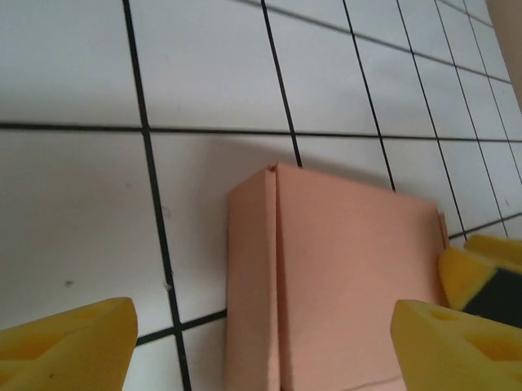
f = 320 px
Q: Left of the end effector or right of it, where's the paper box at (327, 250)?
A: right
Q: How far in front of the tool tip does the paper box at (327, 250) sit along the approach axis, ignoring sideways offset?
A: 62 mm
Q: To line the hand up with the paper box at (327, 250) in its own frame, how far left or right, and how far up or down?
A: 32 mm right; 22 mm down
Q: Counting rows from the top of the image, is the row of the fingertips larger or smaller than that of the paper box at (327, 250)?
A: larger
